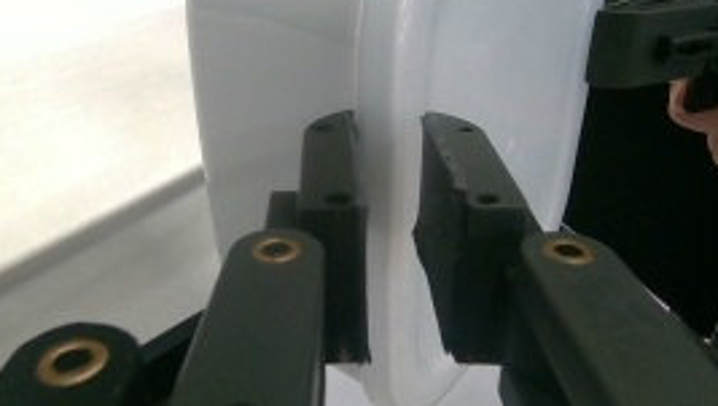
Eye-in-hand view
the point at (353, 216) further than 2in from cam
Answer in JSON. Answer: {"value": true}
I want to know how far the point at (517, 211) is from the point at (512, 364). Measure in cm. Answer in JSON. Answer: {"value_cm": 2.3}
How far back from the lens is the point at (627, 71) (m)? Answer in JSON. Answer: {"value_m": 0.182}
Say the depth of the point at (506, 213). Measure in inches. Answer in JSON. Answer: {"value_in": 3.2}
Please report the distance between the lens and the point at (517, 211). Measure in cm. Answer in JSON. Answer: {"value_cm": 8.2}
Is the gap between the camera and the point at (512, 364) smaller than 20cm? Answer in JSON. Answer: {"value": true}
